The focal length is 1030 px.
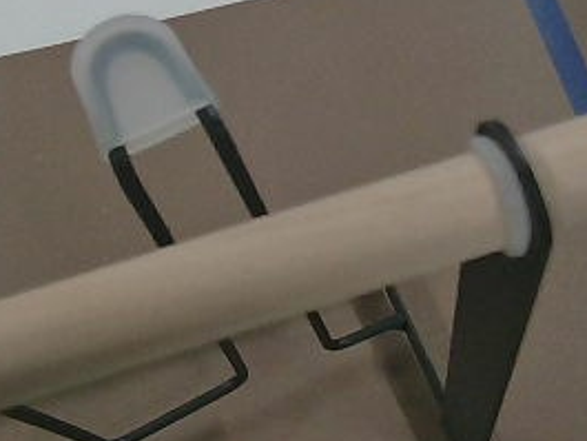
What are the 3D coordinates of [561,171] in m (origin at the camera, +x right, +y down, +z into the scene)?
(0.035, -0.006, 0.134)

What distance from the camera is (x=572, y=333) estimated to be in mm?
309

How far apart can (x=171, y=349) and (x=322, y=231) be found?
2.5 centimetres

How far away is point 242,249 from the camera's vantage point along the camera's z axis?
133mm

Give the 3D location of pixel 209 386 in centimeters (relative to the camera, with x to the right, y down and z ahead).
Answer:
(-2.5, 5.0, 31.3)

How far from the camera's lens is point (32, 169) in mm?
350

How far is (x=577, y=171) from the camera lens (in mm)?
134

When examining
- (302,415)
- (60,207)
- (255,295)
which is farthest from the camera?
(60,207)

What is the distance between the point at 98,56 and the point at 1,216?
0.184m

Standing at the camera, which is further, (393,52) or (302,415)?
(393,52)

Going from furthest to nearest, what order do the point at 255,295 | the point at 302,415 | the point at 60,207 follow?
the point at 60,207 → the point at 302,415 → the point at 255,295

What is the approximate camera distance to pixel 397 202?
13.5 cm

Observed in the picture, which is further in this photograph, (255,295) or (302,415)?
(302,415)

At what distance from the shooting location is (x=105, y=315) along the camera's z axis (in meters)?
0.131

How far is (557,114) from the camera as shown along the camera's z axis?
342 millimetres

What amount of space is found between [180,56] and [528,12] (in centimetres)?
21.7

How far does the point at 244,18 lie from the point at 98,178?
0.078 m

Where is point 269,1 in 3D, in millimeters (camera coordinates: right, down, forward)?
(-9, -80, 369)

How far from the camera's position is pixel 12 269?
335 millimetres

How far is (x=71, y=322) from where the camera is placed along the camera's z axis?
13.1cm

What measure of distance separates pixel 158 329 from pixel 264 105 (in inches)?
8.87

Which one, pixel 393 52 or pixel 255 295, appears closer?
pixel 255 295

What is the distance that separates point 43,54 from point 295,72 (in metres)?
0.093
